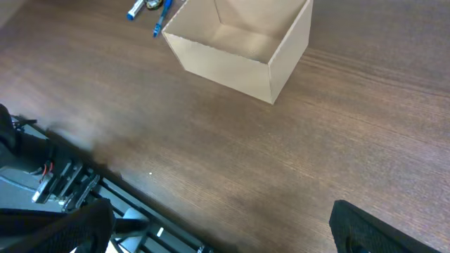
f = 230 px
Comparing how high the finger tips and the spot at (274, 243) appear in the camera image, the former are higher.
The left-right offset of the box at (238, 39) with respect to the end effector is 1.1 inches to the right.
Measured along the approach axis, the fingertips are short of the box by 16.2 inches.
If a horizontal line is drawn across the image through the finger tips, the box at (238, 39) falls above it.
